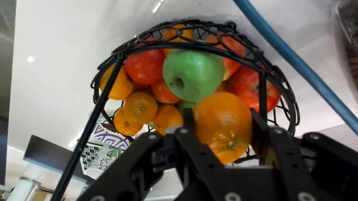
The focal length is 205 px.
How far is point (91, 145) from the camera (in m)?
0.764
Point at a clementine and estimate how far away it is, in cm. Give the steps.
Position in the image: (224, 130)
Edge pixels: (201, 100), (248, 147)
Span in the image = sqrt((248 - 201)**2 + (147 - 100)**2) = 66 px
Actual span ~ 4.8 cm
Depth = focal length * actual span / span in the image = 205 * 4.8 / 66 = 14.9 cm
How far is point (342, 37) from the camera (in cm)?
19.0
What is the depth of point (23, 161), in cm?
129.8
